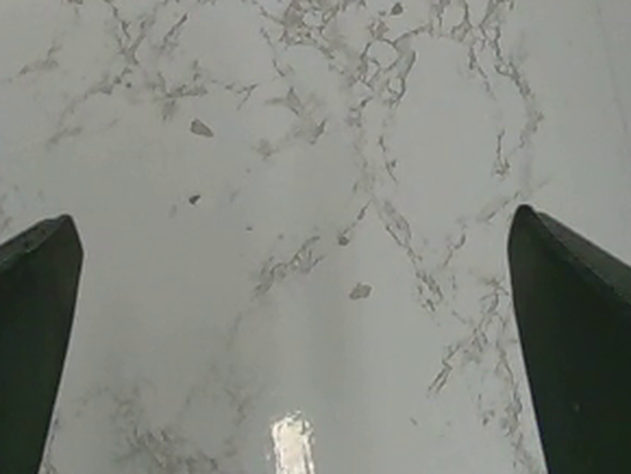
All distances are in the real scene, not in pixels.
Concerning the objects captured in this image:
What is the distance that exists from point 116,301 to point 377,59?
0.576ft

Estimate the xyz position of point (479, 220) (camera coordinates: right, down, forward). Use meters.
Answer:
(0.081, -0.009, 0.425)

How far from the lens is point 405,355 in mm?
398

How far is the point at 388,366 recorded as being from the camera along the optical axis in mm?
395

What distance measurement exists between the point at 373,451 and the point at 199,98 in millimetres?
175

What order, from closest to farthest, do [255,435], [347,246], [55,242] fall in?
[55,242]
[255,435]
[347,246]

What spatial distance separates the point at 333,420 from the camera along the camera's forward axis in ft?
1.250

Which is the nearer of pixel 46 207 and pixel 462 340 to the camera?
pixel 46 207

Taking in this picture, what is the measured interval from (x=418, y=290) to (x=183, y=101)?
141 mm

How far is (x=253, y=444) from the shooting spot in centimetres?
36.8

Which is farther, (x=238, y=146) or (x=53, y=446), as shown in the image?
(x=238, y=146)

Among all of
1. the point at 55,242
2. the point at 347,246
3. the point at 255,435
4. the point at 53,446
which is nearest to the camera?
the point at 55,242

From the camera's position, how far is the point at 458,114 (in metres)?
0.434

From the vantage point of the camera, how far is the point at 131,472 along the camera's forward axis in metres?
0.350

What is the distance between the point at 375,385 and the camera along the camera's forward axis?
0.390 m

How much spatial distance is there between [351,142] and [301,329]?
93mm

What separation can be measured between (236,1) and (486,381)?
0.217 m

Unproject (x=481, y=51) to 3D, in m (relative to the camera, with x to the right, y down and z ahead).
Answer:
(0.089, -0.099, 0.447)

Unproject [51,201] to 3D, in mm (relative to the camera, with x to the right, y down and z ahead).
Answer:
(-112, -15, 359)

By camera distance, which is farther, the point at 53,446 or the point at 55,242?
the point at 53,446

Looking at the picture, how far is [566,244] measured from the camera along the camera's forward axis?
12.6 centimetres

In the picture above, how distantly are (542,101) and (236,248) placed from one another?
0.189 meters

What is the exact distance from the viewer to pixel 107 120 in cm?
37.4
